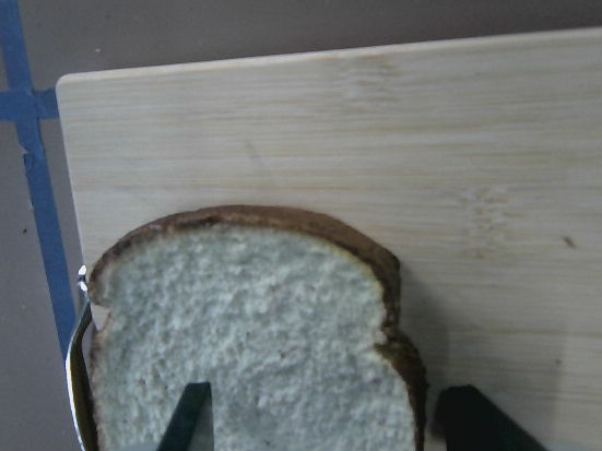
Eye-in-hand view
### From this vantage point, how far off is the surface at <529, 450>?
111 millimeters

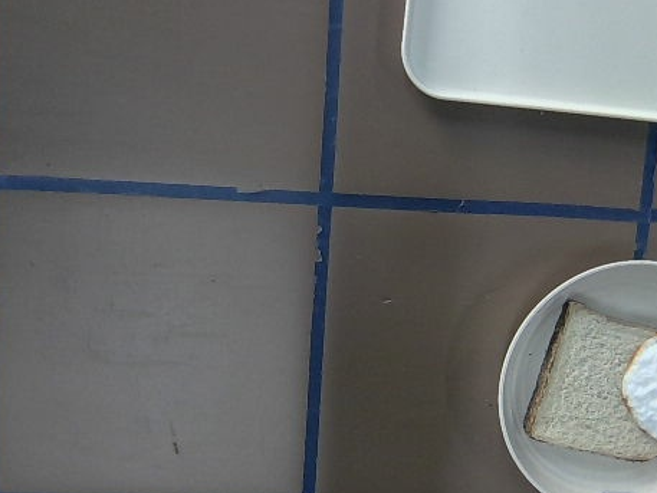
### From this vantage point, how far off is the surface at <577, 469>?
504 millimeters

